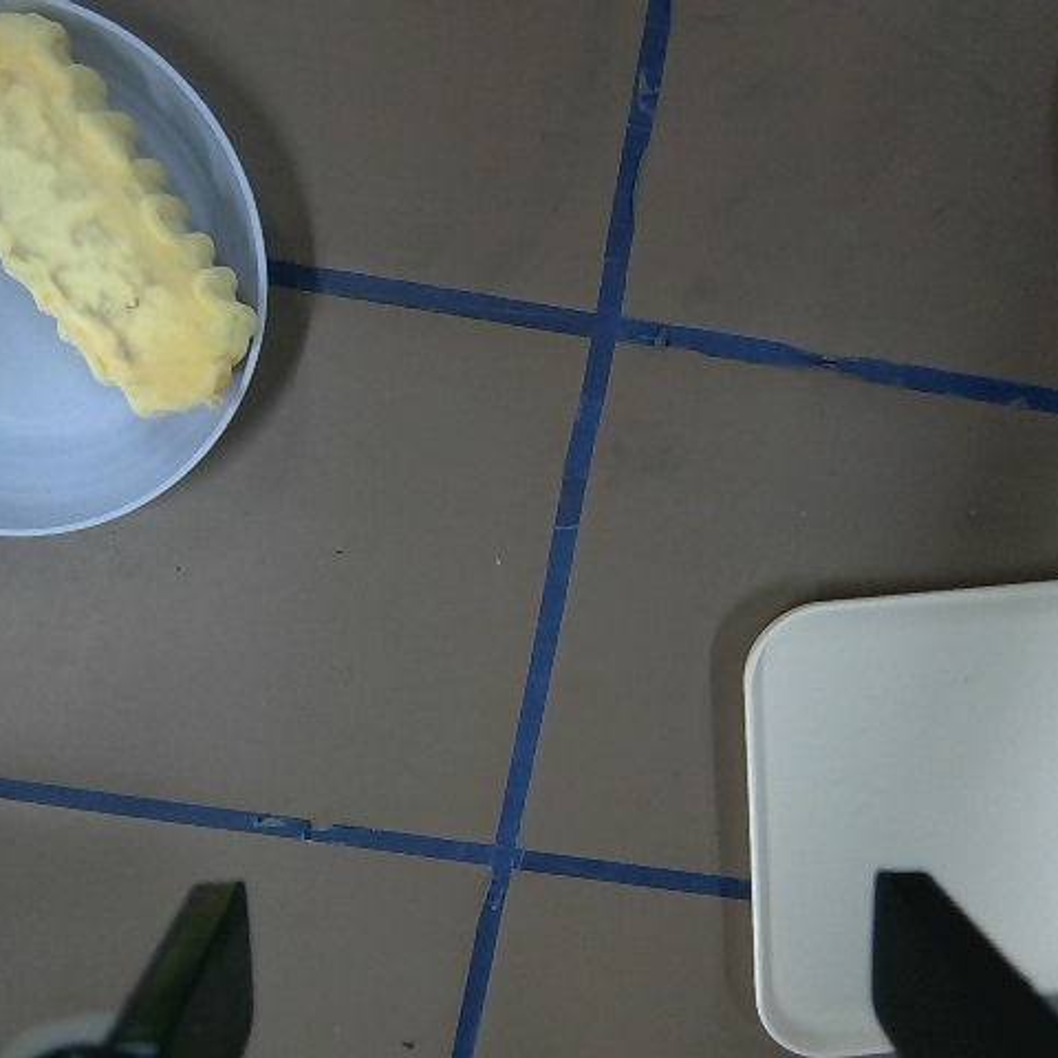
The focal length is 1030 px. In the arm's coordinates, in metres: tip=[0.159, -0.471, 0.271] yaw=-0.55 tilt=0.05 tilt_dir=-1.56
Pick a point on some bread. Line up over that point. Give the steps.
Bread: at (45, 175)
Spot straight below the gripper: (490, 566)
Gap right in the picture ~ -0.152 m
Gap up in the picture ~ 0.150 m
Picture right, in the arm's axes = (cos(yaw), sin(yaw)) = (cos(-0.55), sin(-0.55)) = (0.853, -0.523)
Picture up, in the arm's axes = (-sin(yaw), cos(yaw)) = (0.523, 0.853)
Move = gap right * picture right + gap up * picture up = -0.152 * (0.853, -0.523) + 0.150 * (0.523, 0.853) = (-0.051, 0.207) m
Target = tip + move = (0.159, -0.471) + (-0.051, 0.207) = (0.108, -0.264) m
Length of the move = sqrt((-0.051)**2 + 0.207**2) = 0.213 m
Lined up already (within 0.02 m)? 0.213 >= 0.02, so no
